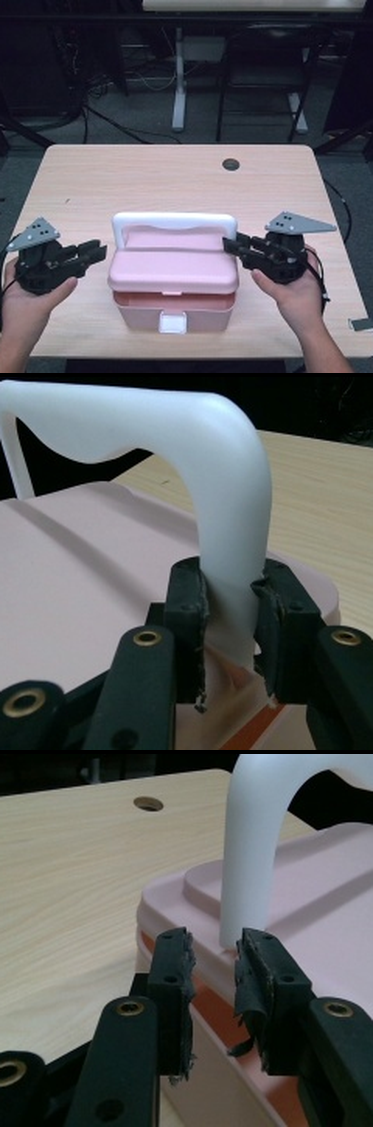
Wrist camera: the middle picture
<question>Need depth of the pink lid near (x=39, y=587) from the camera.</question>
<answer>14.2 centimetres</answer>
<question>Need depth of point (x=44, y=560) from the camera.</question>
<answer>16.8 centimetres</answer>
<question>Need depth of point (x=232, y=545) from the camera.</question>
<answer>8.2 centimetres</answer>
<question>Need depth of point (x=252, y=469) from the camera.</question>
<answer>7.6 centimetres</answer>
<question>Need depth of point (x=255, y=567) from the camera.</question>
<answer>8.6 centimetres</answer>
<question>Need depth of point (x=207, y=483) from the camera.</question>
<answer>8.0 centimetres</answer>
